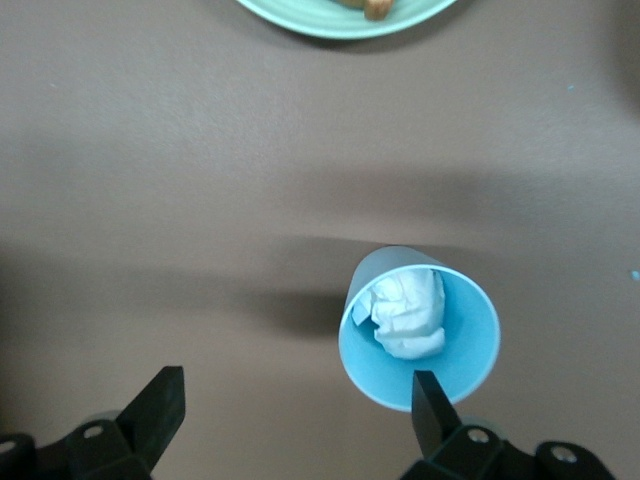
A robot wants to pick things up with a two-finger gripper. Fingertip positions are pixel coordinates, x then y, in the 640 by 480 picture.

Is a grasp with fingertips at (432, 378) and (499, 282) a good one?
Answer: Yes

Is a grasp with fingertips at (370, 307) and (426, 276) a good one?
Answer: No

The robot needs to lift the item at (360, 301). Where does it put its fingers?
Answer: [[334, 321], [463, 262]]

